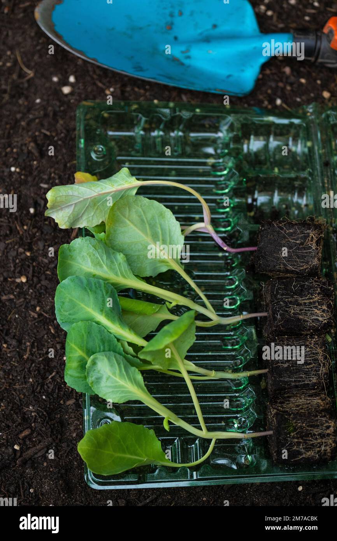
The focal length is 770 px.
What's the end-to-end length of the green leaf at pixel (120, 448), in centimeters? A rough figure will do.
About 5 cm.
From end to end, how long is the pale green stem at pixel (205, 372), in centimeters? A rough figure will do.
About 8 cm.
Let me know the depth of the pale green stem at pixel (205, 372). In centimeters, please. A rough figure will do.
About 48 cm.
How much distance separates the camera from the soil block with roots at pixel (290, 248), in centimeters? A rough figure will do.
About 50 cm.
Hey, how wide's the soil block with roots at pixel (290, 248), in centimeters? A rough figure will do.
About 4 cm.
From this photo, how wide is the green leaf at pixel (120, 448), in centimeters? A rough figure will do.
About 3 cm.
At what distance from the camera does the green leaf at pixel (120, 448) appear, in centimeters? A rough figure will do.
About 45 cm.
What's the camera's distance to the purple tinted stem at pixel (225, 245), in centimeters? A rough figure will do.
About 51 cm.
